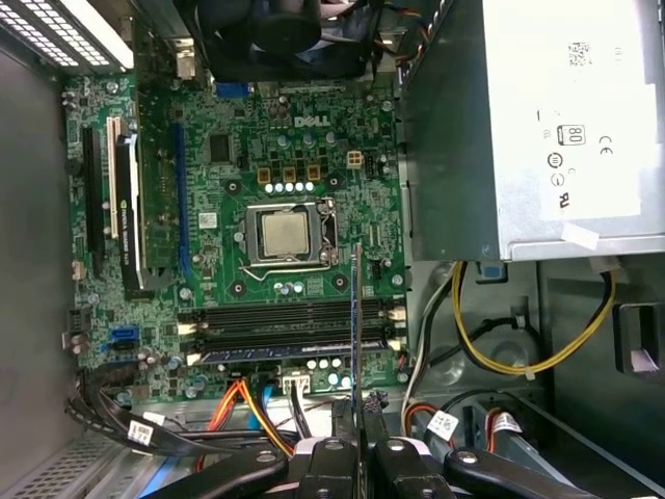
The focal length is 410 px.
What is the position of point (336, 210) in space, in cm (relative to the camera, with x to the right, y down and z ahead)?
(0.4, -3.3, 30.9)

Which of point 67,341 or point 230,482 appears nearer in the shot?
point 230,482

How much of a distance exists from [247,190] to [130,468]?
194 millimetres

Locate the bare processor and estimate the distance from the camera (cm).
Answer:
(287, 231), 30.1 cm

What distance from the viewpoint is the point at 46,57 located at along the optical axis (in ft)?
0.900

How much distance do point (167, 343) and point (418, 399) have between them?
0.628ft

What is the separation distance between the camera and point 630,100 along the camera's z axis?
172mm

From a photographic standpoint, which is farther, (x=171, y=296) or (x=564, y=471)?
(x=171, y=296)

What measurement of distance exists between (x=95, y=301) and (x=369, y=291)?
0.200 meters

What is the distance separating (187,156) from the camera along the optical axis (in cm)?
30.5

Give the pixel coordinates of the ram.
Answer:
(355, 333)

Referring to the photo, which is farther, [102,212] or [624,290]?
[102,212]

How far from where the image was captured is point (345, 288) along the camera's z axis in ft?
1.011

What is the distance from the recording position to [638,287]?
214 mm

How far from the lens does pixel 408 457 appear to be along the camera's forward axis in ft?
0.356

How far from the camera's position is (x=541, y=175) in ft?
0.559

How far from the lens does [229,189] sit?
0.305m

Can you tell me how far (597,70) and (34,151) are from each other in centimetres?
32.5

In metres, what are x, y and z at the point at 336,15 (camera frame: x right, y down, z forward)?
(0.003, -0.123, 0.209)
